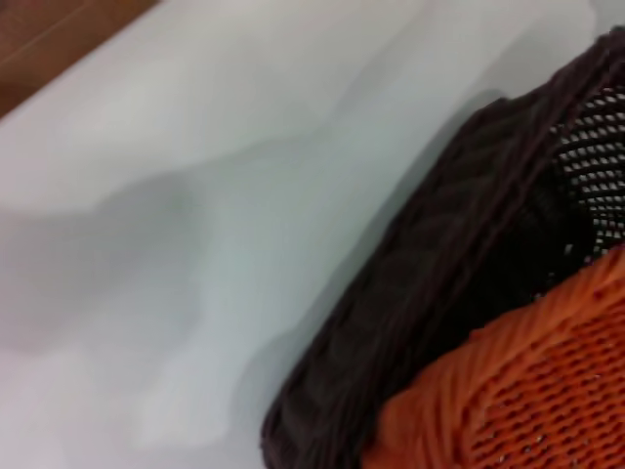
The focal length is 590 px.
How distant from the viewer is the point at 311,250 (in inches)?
11.62

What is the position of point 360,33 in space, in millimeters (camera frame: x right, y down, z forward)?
(21, -100, 293)

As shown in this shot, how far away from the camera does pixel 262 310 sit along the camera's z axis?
285 millimetres

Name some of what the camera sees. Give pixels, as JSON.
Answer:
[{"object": "dark strands", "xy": [439, 283]}]

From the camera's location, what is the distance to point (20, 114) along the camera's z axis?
22.4 centimetres

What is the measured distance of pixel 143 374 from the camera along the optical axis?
10.14 inches

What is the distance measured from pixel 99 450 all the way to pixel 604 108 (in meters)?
0.297

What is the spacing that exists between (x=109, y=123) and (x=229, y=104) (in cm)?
5.2

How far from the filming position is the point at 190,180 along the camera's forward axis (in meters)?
0.260

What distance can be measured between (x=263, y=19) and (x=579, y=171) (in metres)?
0.208

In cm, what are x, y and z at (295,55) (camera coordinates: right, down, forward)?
(-1.1, -8.4, 27.7)

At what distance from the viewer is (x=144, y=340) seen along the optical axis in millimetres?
256

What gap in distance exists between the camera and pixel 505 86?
34.8cm

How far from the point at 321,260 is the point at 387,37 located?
4.63 inches

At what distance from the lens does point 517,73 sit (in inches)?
13.89
